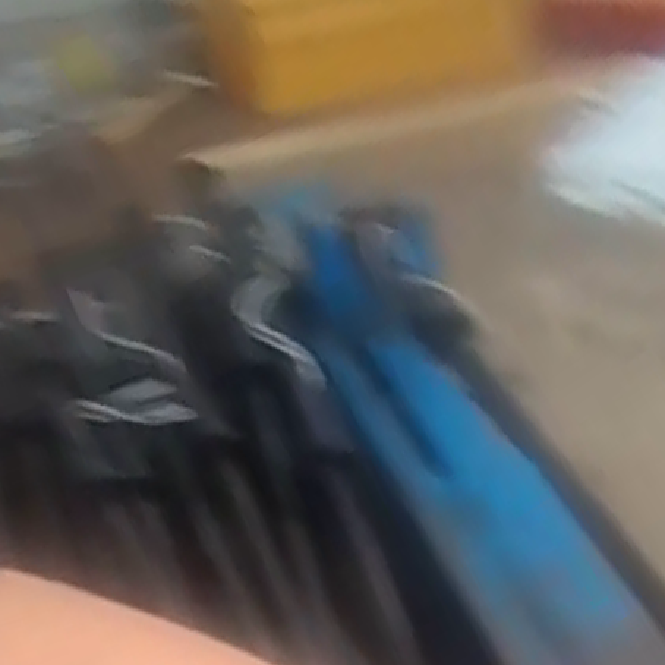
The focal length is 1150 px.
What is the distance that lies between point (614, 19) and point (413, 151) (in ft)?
0.75

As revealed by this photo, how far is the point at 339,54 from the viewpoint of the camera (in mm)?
1034

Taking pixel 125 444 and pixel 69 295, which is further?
pixel 69 295

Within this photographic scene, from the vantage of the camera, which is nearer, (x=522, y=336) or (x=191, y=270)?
(x=191, y=270)

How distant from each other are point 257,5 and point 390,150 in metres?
0.19

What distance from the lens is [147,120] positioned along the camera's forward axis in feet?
3.50

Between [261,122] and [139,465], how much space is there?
61.6 centimetres

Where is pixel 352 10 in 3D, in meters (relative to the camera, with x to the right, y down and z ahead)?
(0.018, -0.280, 1.016)

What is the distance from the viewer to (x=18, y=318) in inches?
25.57

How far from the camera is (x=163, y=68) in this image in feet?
3.36

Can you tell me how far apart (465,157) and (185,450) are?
0.64 m

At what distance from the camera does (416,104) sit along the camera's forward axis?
41.69 inches

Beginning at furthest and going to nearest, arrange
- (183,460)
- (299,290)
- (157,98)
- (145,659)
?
(157,98), (299,290), (183,460), (145,659)

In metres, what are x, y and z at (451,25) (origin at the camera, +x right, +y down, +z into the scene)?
(0.109, -0.278, 1.044)

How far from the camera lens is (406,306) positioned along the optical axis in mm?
559

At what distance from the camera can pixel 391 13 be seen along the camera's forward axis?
3.373ft

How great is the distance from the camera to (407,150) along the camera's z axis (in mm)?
1077

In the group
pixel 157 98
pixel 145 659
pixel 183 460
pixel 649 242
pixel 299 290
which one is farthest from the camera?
pixel 157 98

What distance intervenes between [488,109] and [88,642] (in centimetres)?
87.5

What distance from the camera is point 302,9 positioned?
0.99 m

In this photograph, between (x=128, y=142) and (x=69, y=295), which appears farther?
(x=128, y=142)

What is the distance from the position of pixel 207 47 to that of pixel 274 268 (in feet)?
1.46

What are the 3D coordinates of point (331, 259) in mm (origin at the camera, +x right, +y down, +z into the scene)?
(0, -37, 593)
